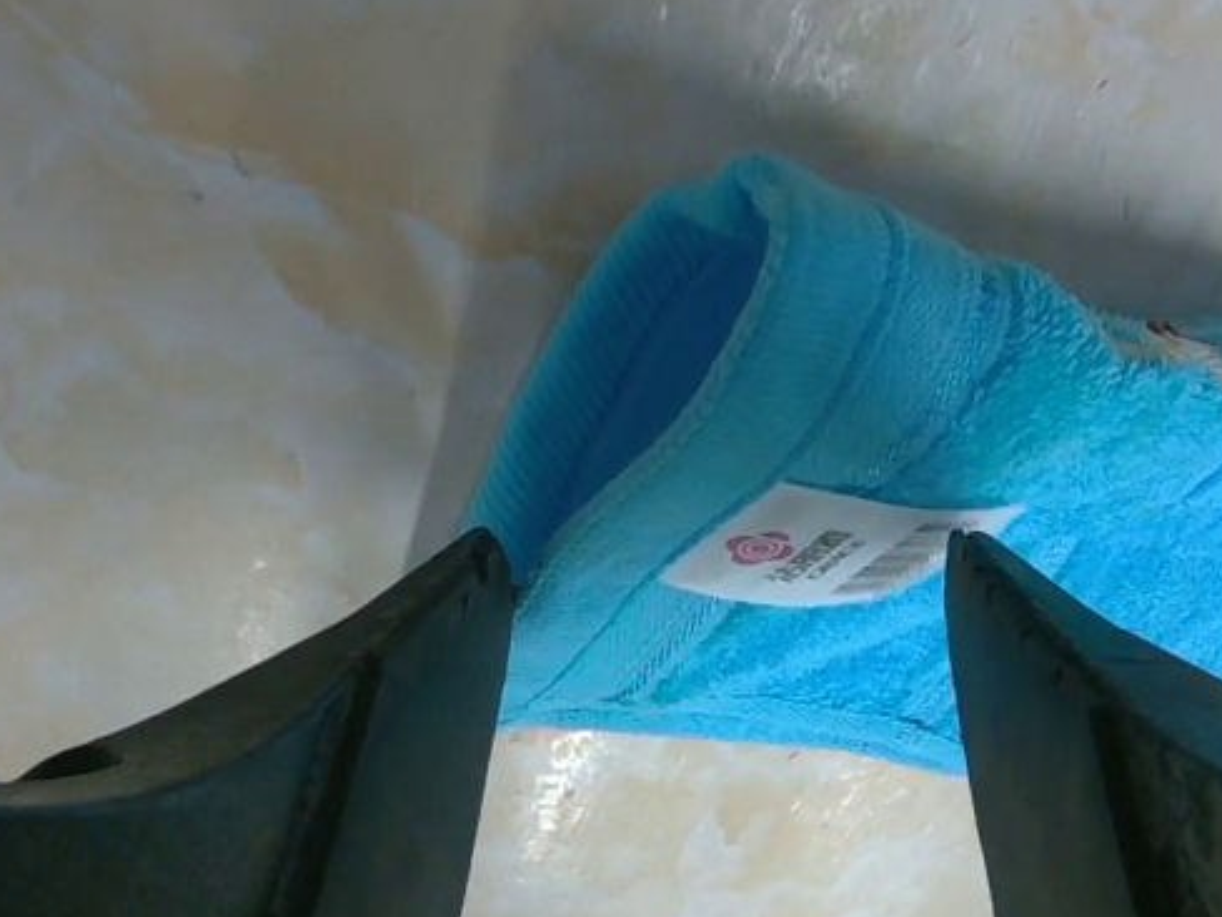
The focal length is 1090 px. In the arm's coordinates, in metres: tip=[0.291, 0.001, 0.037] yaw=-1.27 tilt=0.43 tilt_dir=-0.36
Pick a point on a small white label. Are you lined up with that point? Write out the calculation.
Small white label: at (815, 547)
Going straight down, the gripper lands at: (726, 561)
Gap right in the picture ≈ 0.010 m
Gap up in the picture ≈ 0.006 m
Picture right, in the arm's axes = (cos(yaw), sin(yaw)) = (cos(-1.27), sin(-1.27)) = (0.296, -0.955)
Picture up, in the arm's axes = (-sin(yaw), cos(yaw)) = (0.955, 0.296)
Move = gap right × picture right + gap up × picture up = 0.010 × (0.296, -0.955) + 0.006 × (0.955, 0.296) = (0.009, -0.008) m
Target = tip + move = (0.291, 0.001) + (0.009, -0.008) = (0.300, -0.007) m
Distance to move = √(0.009² + (-0.008)²) = 0.012 m
Lined up (within 0.02 m)? 0.012 < 0.02, so yes
